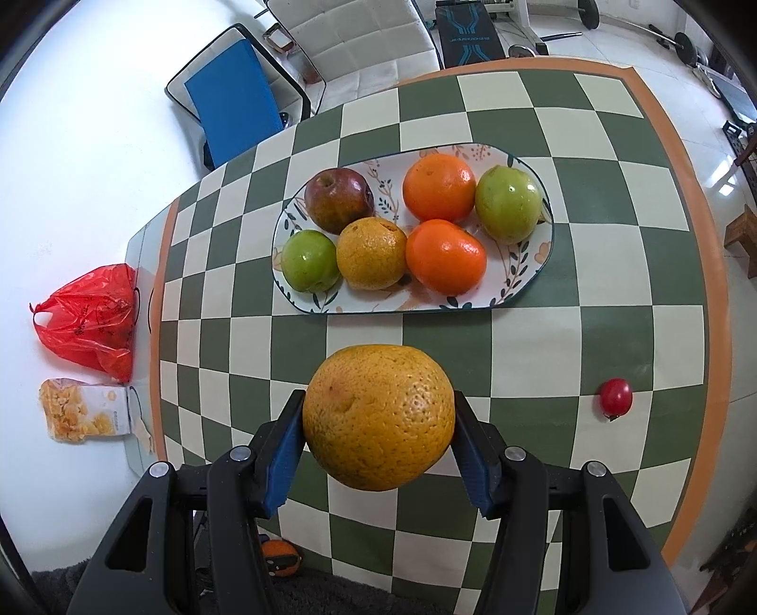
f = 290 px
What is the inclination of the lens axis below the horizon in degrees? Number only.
66

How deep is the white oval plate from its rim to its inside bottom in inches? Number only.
0.9

